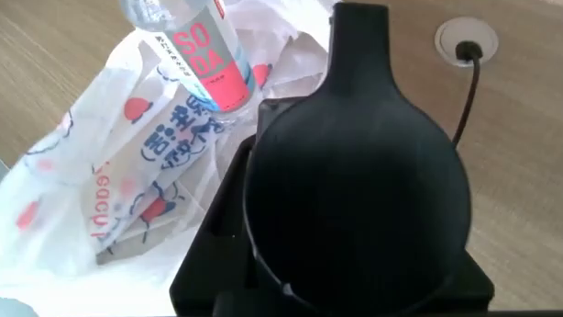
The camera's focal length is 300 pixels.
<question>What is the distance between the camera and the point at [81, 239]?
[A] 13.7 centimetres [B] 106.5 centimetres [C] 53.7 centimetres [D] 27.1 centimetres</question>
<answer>D</answer>
